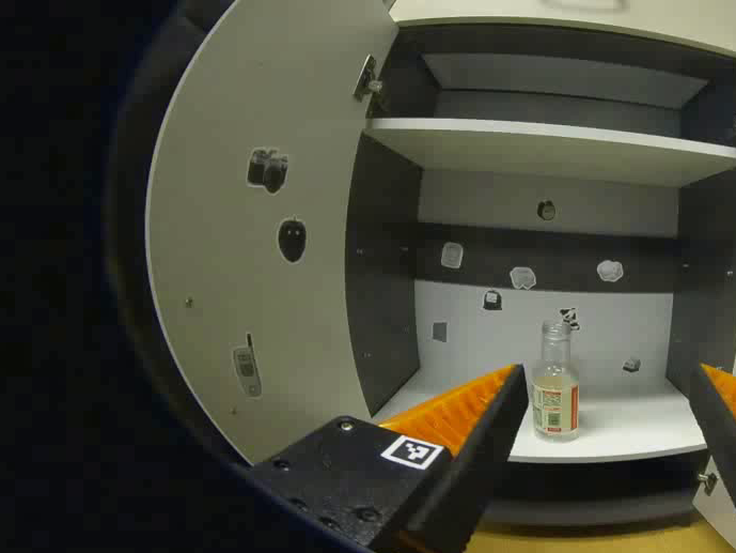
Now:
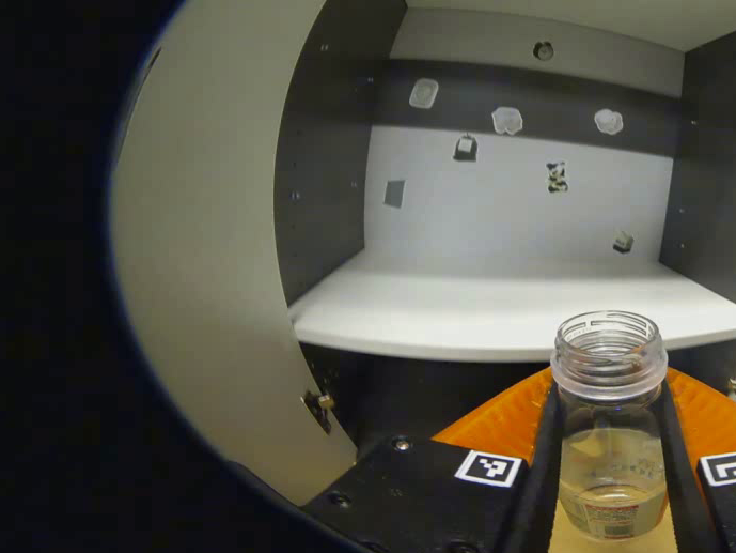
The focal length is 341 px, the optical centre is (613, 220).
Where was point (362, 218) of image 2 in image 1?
[417, 349]
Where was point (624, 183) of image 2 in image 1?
[629, 319]
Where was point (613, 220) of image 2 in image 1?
[621, 350]
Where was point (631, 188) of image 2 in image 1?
[636, 322]
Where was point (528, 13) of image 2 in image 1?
[527, 174]
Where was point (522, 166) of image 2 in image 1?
[539, 312]
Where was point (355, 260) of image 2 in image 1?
[414, 379]
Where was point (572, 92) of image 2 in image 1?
[575, 247]
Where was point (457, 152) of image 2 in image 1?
[486, 303]
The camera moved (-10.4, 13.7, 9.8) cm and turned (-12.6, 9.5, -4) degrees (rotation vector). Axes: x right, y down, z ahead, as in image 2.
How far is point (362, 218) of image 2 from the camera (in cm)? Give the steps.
Match in image 1: (417, 349)
Lens distortion: too large to triangulate
Depth ≈ 40.4 cm
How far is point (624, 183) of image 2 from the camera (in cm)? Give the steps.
Match in image 1: (629, 319)
Lens distortion: too large to triangulate
Depth ≈ 54.5 cm
